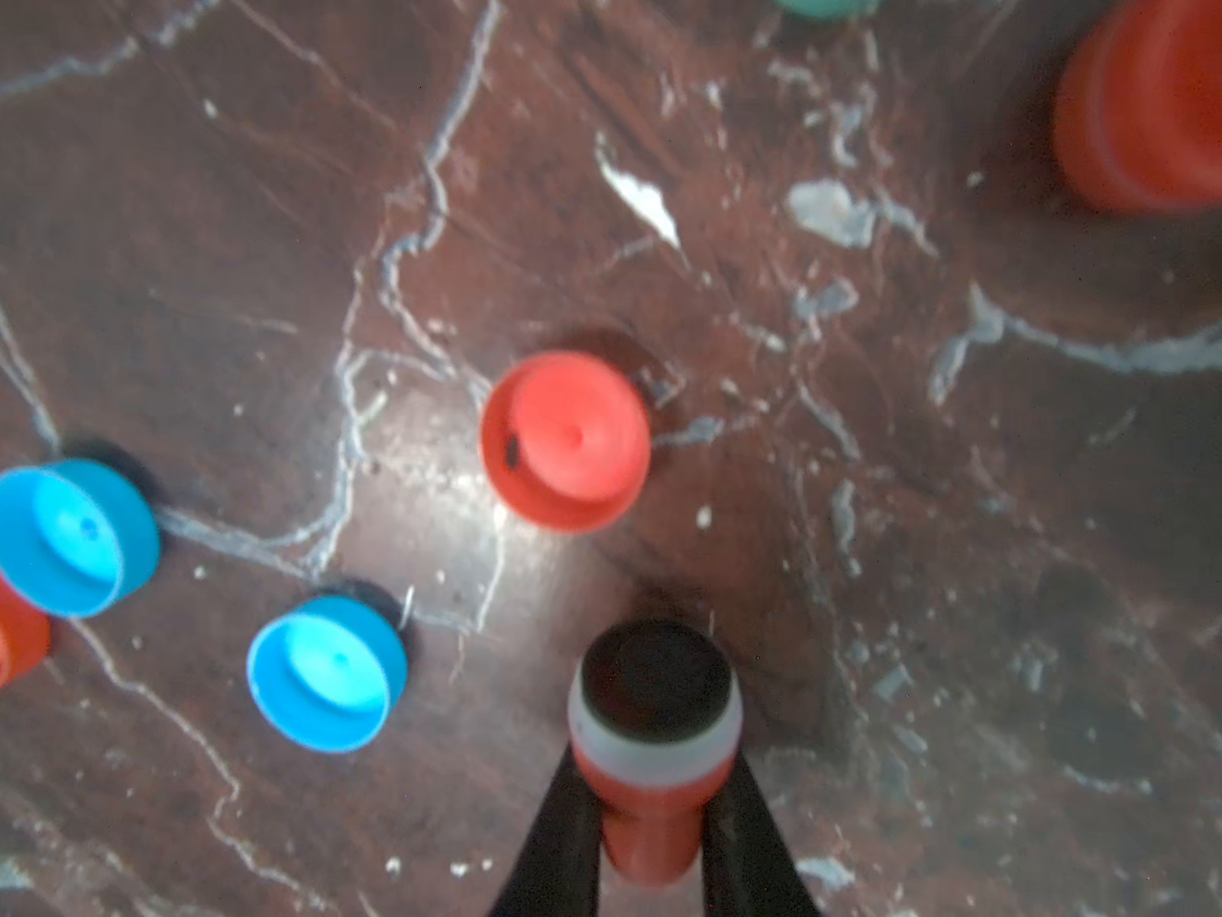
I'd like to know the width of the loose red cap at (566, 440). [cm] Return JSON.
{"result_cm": 2.8}

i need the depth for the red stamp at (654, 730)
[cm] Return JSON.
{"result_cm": 7.0}

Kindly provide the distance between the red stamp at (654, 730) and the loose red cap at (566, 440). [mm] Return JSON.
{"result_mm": 42}

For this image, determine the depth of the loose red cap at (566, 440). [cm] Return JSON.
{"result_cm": 8.4}

